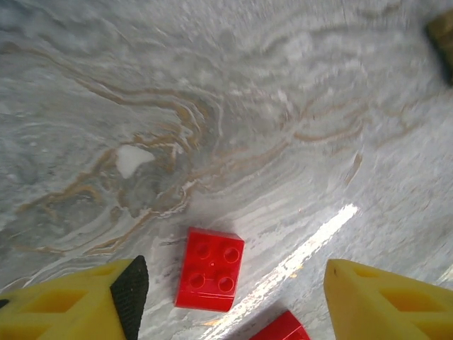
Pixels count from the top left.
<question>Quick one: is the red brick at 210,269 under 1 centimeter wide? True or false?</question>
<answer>false</answer>
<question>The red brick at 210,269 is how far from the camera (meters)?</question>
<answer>roughly 0.155 meters</answer>
